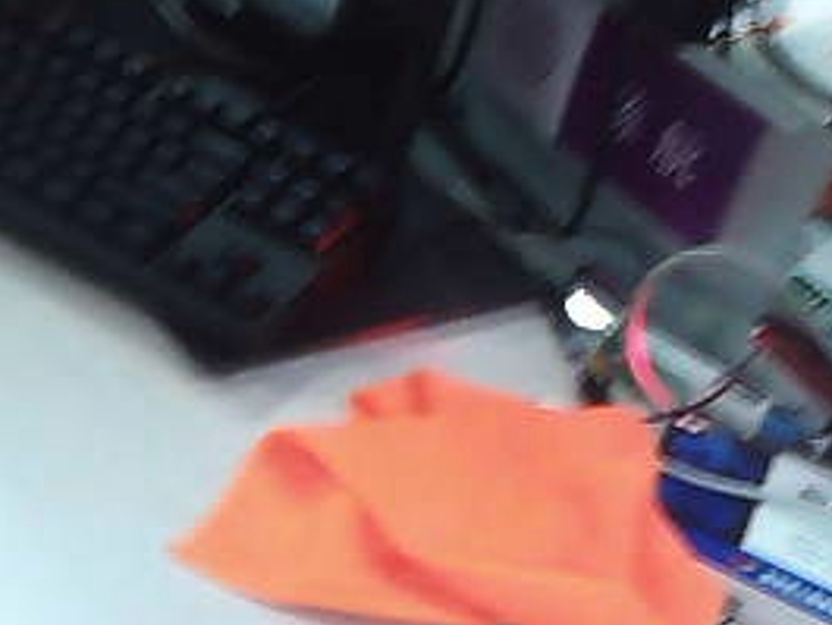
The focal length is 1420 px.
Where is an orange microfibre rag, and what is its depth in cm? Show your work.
Position in the image: (466, 507)
Edge pixels: (254, 453), (720, 580)
Apparent span = √((720 − 254)² + (580 − 453)²) = 483 px
True span ≈ 21.1 cm
Distance = focal length × true span ÷ apparent span = 1420 × 21.1 ÷ 483 = 62.0 cm
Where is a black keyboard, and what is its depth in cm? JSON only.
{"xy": [139, 174], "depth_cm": 71.6}
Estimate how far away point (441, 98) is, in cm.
76.1
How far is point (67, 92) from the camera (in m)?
0.752
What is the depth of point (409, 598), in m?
0.585
